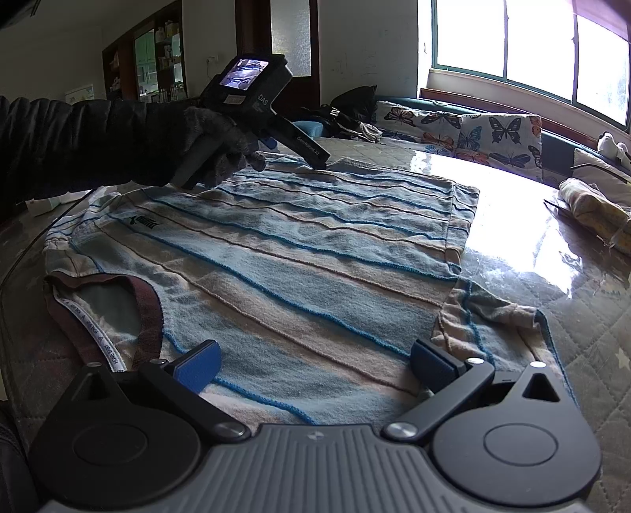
**Question:** Quick one: the surface at (193, 113) or the surface at (552, 266), which is farther out from the camera?
**Answer:** The surface at (193, 113).

**Question:** Which is further off, the surface at (254, 278) or the surface at (294, 334)?
**Answer:** The surface at (254, 278).

**Question:** I'd like the distance from the camera to the surface at (450, 71).
**Answer:** 190.5 cm.

**Question:** What distance separates the surface at (326, 108) from the surface at (254, 278)?
**Answer:** 172.5 cm.

**Question:** distance from camera to the surface at (206, 322)?
**Answer:** 17.1 cm.

**Question:** Tell me the distance from the camera to the surface at (326, 108).
**Answer:** 159.1 cm.

**Question:** How distant is the surface at (294, 334) from the surface at (206, 322)?
**Answer:** 5.6 cm.

